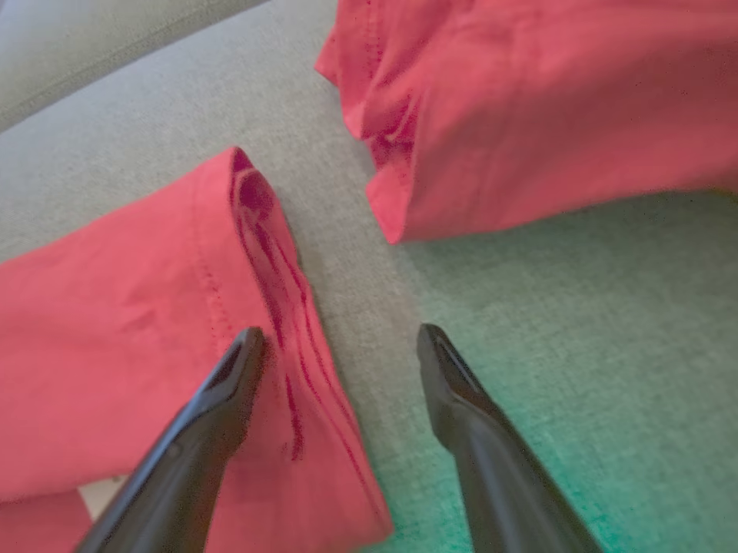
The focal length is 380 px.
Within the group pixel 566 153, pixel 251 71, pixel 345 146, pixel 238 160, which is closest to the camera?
pixel 566 153

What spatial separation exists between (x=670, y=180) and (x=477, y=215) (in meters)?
0.04

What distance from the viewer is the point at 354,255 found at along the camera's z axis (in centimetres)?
12.4

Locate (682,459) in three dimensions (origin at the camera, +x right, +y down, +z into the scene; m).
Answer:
(0.072, 0.042, 0.088)

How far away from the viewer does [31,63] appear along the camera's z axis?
0.36 metres

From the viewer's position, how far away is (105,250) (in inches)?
4.91

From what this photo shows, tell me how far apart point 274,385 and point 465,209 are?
0.07 meters

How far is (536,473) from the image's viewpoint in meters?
0.06

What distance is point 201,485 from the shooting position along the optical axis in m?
0.06

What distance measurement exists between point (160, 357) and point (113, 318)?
23mm

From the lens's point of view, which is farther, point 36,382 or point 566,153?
point 36,382

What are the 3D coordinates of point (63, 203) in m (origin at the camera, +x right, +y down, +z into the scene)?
(-0.141, -0.034, 0.163)

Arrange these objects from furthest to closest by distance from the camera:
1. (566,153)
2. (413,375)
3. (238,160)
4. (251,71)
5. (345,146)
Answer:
1. (251,71)
2. (345,146)
3. (238,160)
4. (413,375)
5. (566,153)

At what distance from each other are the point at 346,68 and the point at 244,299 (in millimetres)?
92

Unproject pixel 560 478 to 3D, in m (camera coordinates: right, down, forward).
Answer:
(0.045, 0.047, 0.088)

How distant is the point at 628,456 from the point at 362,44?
145mm

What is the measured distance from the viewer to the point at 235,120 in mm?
172

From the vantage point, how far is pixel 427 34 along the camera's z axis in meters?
0.10

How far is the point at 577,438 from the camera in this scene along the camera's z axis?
9.2cm

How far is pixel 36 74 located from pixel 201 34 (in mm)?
257

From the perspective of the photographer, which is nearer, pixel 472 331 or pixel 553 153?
pixel 553 153

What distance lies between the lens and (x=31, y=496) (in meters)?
0.09

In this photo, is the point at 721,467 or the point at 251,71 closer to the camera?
the point at 721,467
